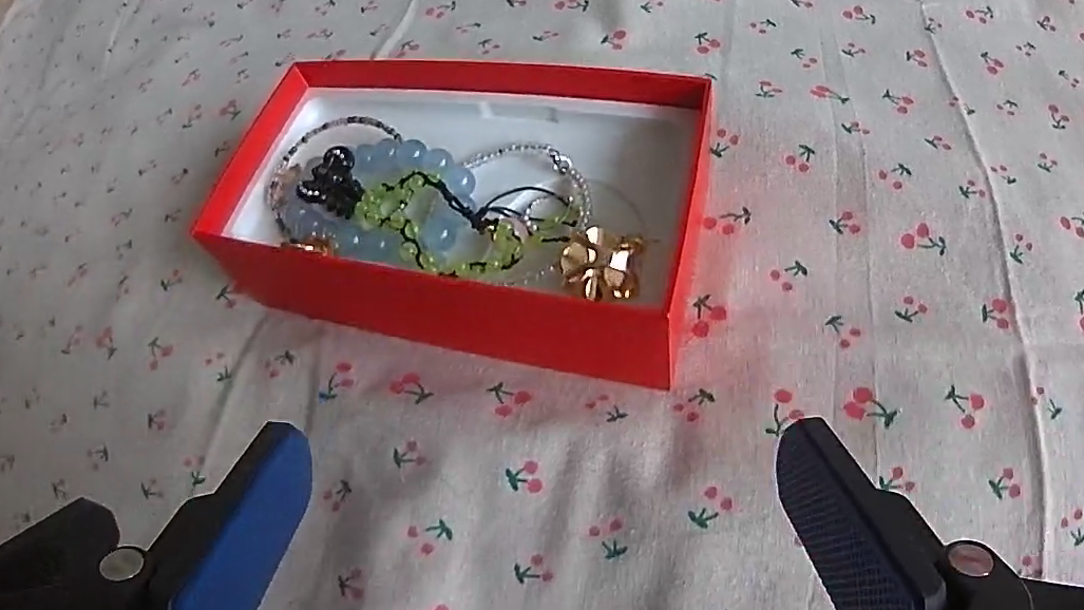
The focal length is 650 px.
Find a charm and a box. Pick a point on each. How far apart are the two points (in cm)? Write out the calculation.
Charm: at (597, 264), depth ≈ 19.4 cm
Box: at (633, 131), depth ≈ 22.4 cm
Offset across the image ≈ 4.9 cm
Depth offset = 22.4 - 19.4 = 3.0 cm
Distance = √(offset across the image² + depth offset²) = √(4.9² + 3.0²) = 5.7 cm
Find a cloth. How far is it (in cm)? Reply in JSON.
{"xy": [1044, 207], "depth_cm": 21.3}
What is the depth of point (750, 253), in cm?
23.3
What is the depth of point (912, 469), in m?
0.170
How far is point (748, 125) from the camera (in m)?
0.257
